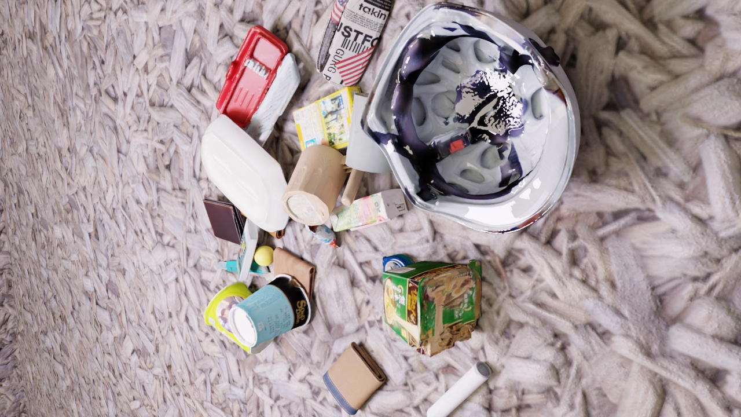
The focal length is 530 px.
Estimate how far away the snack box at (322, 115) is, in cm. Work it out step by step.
Opposite edges: (292, 114), (351, 114)
Physical span ~ 9.6 cm
Apparent span = 351 - 292 = 59 px
Distance from the camera = focal length * physical span / apparent span = 530 * 9.6 / 59 = 86.2 cm
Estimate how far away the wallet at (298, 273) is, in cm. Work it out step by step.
Opposite edges: (275, 247), (311, 302)
Physical span ~ 12.4 cm
Apparent span = sqrt((311 - 275)**2 + (302 - 247)**2) = 66 px
Distance from the camera = focal length * physical span / apparent span = 530 * 12.4 / 66 = 99.6 cm
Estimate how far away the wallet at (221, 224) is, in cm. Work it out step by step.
Opposite edges: (205, 208), (245, 218)
Physical span ~ 8.7 cm
Apparent span = sqrt((245 - 205)**2 + (218 - 208)**2) = 41 px
Distance from the camera = focal length * physical span / apparent span = 530 * 8.7 / 41 = 112.5 cm
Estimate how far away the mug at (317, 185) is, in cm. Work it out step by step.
Opposite edges: (338, 150), (305, 225)
Physical span ~ 12.8 cm
Apparent span = sqrt((338 - 305)**2 + (225 - 150)**2) = 82 px
Distance from the camera = focal length * physical span / apparent span = 530 * 12.8 / 82 = 82.7 cm
